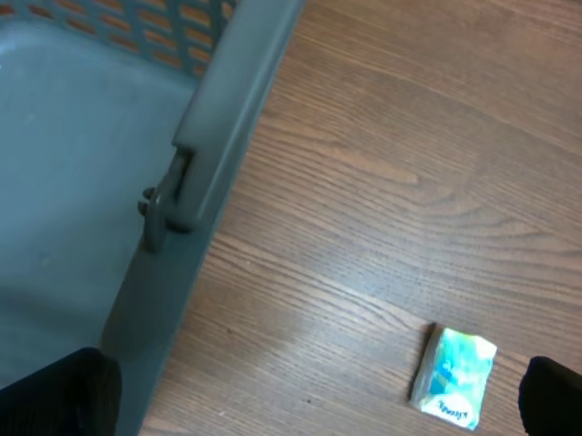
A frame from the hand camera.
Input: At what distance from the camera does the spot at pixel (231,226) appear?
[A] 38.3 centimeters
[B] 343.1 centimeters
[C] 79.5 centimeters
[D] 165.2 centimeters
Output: [A] 38.3 centimeters
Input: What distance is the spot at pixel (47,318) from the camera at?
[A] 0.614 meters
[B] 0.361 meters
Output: [B] 0.361 meters
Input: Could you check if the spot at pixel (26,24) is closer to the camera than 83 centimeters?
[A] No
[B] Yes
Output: [B] Yes
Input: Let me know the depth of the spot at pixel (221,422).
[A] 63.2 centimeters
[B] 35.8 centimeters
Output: [B] 35.8 centimeters
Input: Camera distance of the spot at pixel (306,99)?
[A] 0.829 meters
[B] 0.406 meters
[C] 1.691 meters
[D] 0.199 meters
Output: [B] 0.406 meters
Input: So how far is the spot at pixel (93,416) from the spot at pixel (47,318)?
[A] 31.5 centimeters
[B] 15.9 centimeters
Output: [A] 31.5 centimeters
